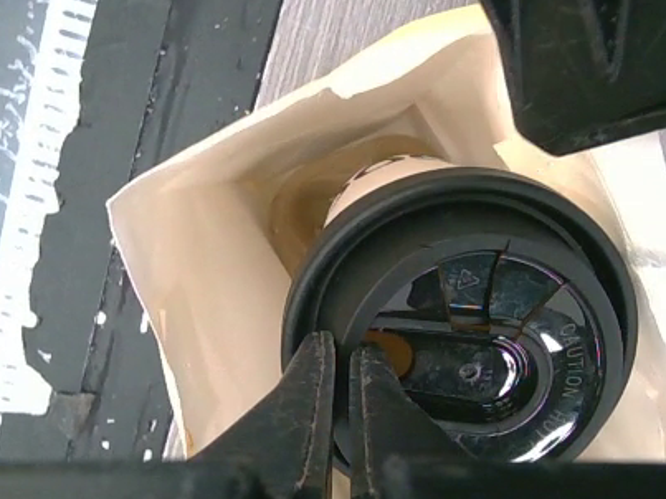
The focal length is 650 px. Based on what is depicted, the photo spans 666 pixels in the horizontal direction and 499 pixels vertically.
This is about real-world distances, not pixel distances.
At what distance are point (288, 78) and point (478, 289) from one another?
11.12 inches

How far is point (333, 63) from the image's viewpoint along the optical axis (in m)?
0.393

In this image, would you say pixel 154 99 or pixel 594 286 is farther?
pixel 154 99

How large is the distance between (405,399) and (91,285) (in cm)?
34.7

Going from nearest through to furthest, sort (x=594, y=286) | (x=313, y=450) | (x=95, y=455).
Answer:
(x=313, y=450), (x=594, y=286), (x=95, y=455)

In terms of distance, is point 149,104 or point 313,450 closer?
point 313,450

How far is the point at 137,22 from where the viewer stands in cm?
38.6

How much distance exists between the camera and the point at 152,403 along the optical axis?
423 millimetres

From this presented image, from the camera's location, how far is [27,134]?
395mm

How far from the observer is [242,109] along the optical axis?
0.395 meters

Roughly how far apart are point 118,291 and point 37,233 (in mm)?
60

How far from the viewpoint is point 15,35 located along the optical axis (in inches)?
15.22

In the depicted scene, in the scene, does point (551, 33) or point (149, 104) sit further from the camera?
point (149, 104)

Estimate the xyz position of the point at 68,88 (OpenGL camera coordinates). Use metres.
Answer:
(-0.157, 0.095, -0.391)

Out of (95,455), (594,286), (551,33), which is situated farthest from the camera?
(95,455)

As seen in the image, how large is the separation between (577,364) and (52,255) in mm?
348

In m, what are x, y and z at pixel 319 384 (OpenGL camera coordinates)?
(-0.002, -0.023, -0.110)

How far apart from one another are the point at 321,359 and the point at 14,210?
1.118ft

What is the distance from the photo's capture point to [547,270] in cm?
13.9

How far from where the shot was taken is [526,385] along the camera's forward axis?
148mm

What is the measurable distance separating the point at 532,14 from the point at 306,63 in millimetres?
299

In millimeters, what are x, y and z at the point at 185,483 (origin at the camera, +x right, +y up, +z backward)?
(-8, -12, -33)

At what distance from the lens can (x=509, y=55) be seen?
0.119 m
